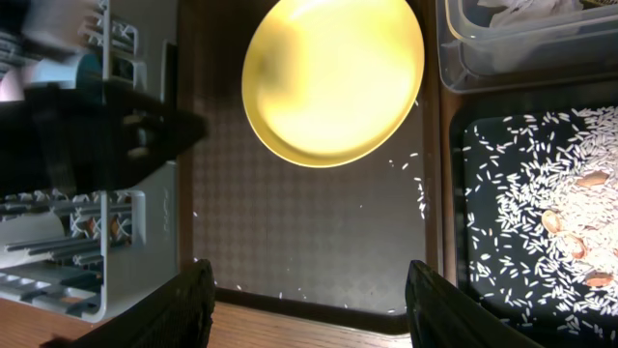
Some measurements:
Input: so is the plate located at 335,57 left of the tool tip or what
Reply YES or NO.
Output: NO
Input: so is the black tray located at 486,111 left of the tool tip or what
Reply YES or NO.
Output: NO
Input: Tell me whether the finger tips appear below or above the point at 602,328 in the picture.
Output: Above
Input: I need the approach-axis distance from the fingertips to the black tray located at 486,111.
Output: 184 millimeters
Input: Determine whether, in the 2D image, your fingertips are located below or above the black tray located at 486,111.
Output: Below
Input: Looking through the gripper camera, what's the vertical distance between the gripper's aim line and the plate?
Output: Up 46 millimeters
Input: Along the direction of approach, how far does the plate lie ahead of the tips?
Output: 263 millimeters
